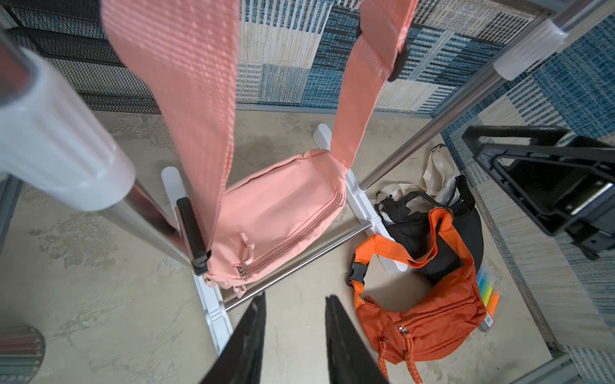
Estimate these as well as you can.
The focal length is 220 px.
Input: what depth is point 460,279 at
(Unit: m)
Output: 0.483
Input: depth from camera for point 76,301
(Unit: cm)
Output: 34.3
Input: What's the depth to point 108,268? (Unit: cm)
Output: 37.1
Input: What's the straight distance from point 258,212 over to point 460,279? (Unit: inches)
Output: 18.9
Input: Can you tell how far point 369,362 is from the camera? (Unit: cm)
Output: 5.9
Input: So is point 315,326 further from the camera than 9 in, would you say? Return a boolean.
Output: true
